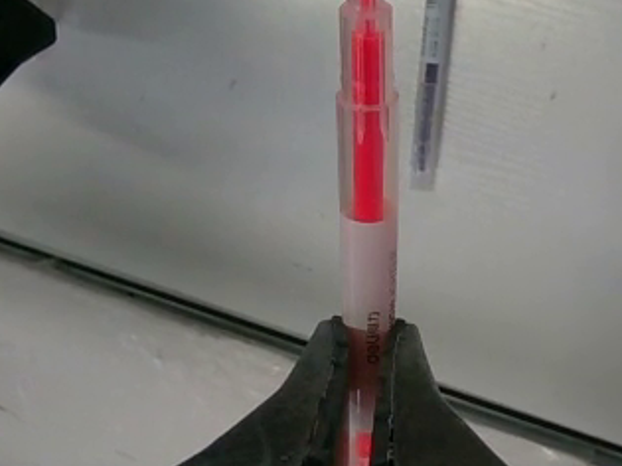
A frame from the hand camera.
Prompt: Give me the depth of the spot at <451, 441>. (in mm) Roughly is fine.
Response: 87 millimetres

Prompt: What is the distance between the spot at <125, 147> and the spot at <133, 305>, measured point to point (mm)? Roughly is fine.
Response: 80 millimetres

Prompt: The spot at <257, 384> from the spot at <451, 441>, distance (mm)? Roughly is fine.
Response: 306 millimetres

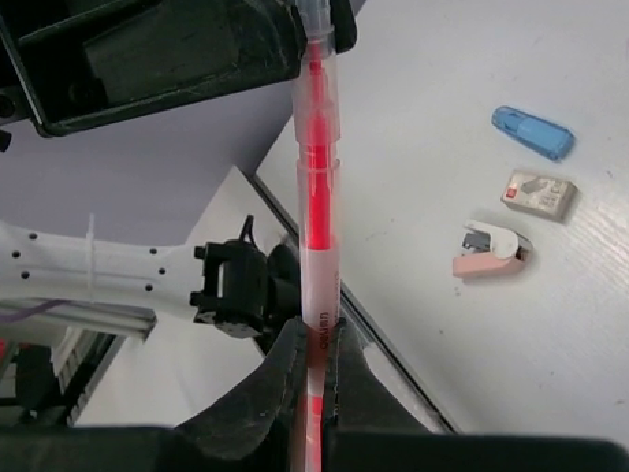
Prompt: Give me the depth of the spot at <209, 236>. (in mm) Roughly is fine.
Response: 812 millimetres

Prompt: What is the distance between the spot at <581, 29> and the spot at <208, 164>, measured point to point (mm)? Roughly is fine.
Response: 520 millimetres

Prompt: The spot at <209, 236> from the spot at <531, 252>, distance (mm)? Roughly is fine.
Response: 500 millimetres

